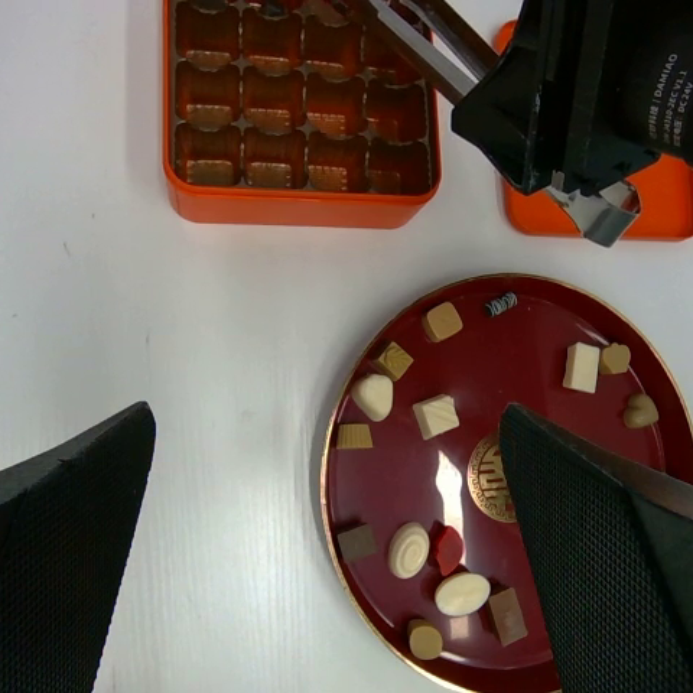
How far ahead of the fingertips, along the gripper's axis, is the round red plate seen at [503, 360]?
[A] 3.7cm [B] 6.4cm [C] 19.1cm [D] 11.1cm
[C]
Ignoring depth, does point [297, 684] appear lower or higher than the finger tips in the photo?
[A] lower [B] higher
[A]
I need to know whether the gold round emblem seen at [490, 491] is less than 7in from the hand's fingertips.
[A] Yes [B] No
[B]
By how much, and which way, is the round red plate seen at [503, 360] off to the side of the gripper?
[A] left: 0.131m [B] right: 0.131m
[B]
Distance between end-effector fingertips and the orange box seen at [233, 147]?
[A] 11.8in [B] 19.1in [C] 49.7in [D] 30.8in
[A]
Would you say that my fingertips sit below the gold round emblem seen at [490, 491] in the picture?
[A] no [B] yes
[A]
